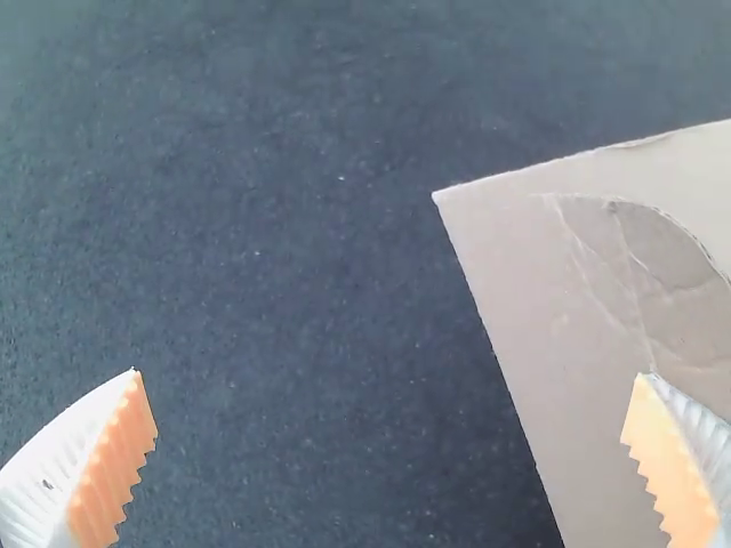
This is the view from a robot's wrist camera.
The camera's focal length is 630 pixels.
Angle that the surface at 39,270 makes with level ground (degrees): 0
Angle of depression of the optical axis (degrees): 60
